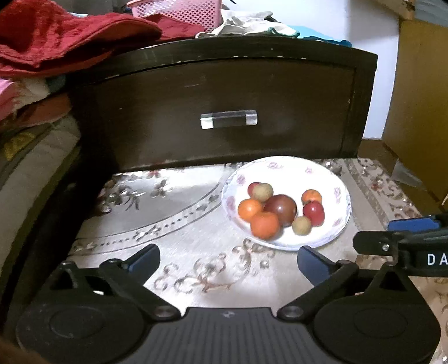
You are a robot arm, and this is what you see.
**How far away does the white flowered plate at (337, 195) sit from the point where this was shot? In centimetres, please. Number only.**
28.1

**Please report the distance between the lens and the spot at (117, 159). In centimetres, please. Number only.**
37.9

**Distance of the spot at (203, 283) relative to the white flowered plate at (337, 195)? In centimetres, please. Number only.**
21.7

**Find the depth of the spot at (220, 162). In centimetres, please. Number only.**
39.7

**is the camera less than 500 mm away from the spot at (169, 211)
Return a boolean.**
True

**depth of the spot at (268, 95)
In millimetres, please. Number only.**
322

